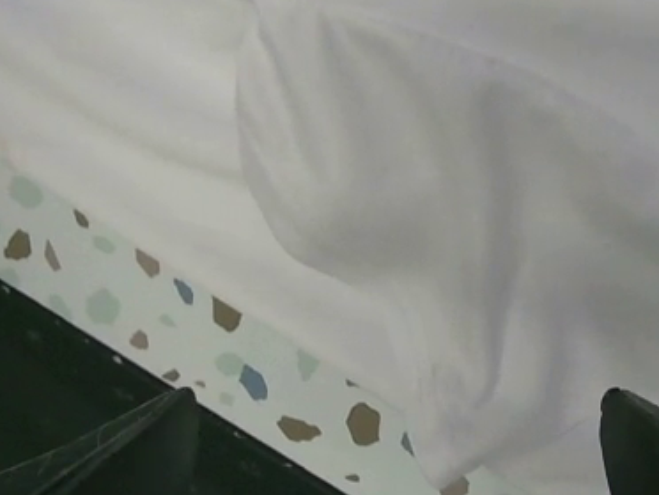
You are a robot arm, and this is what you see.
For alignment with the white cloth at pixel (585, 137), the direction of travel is right.
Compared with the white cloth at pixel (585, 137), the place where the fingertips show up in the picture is lower.
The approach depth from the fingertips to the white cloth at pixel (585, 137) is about 8.7 centimetres.
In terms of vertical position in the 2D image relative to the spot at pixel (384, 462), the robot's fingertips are further up.
